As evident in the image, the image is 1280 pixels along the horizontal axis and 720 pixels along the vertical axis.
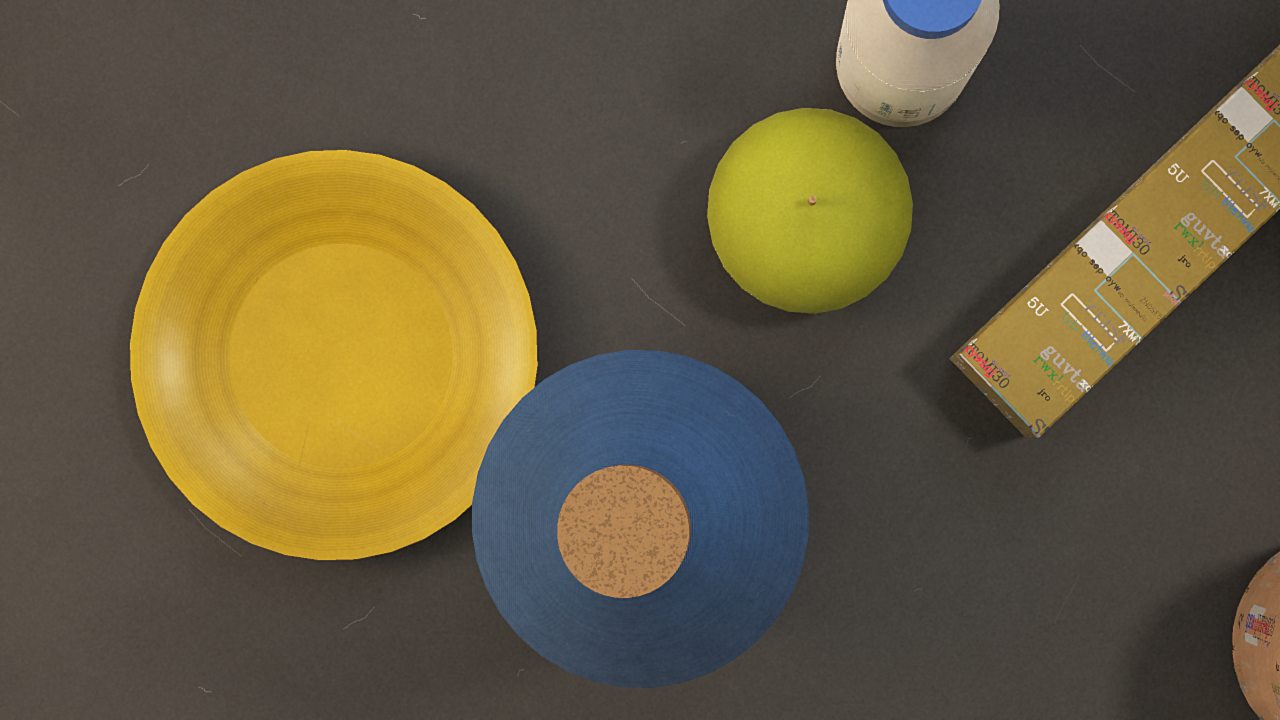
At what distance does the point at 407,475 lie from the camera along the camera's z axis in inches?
32.97

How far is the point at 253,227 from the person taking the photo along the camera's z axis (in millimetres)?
840

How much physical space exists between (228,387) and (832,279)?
8.83 inches

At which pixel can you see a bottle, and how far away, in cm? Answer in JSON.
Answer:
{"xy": [640, 518], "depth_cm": 53.1}

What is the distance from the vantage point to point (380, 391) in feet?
2.769

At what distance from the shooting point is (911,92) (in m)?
0.756

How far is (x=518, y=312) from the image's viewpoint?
828mm

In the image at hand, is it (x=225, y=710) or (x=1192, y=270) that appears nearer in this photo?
(x=1192, y=270)

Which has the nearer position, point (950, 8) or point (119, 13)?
point (950, 8)

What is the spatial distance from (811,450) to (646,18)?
0.548 ft

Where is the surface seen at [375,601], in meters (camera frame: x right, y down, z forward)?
(-0.095, 0.087, 0.846)

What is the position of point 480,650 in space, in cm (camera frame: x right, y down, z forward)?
(-5.7, 10.5, 84.4)

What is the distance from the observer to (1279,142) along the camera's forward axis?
0.792 metres

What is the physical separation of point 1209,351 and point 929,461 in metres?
0.107

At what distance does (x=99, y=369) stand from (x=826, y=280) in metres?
0.270

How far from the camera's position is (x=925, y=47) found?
71.6 centimetres

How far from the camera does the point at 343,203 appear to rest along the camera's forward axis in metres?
0.839
